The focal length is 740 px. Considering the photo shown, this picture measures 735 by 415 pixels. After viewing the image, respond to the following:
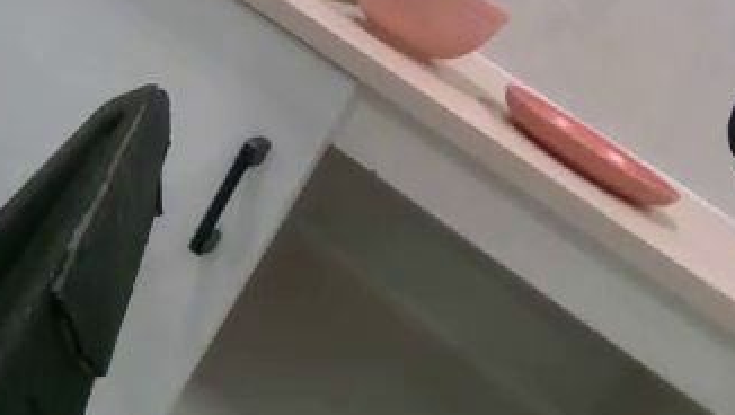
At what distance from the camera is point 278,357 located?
33.52 inches

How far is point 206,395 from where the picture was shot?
0.735m

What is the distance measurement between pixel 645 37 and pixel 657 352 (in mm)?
628

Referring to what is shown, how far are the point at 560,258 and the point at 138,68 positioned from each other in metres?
0.348

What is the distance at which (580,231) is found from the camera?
477mm

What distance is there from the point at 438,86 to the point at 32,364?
0.486 metres

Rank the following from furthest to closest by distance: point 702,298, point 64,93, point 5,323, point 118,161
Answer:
point 64,93 > point 702,298 > point 118,161 > point 5,323

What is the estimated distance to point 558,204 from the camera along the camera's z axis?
477mm

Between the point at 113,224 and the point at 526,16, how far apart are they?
3.279 feet

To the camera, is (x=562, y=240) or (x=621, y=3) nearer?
(x=562, y=240)

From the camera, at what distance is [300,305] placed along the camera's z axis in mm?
964

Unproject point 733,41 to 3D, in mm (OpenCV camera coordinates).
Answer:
(485, -219, 941)

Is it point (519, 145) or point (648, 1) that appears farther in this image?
point (648, 1)

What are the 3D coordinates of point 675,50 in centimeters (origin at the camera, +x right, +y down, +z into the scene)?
(41.7, -21.2, 96.7)

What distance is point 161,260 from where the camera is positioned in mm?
596

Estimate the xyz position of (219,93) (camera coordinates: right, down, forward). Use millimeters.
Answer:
(-110, -86, 556)

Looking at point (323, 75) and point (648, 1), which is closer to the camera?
point (323, 75)

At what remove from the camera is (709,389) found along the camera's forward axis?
1.542 feet

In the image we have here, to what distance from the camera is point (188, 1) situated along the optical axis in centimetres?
55.4

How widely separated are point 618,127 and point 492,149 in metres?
0.593

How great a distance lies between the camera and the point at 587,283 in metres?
0.484

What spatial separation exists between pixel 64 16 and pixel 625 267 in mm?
468

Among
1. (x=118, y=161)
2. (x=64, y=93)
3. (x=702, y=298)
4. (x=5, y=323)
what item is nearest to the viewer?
(x=5, y=323)
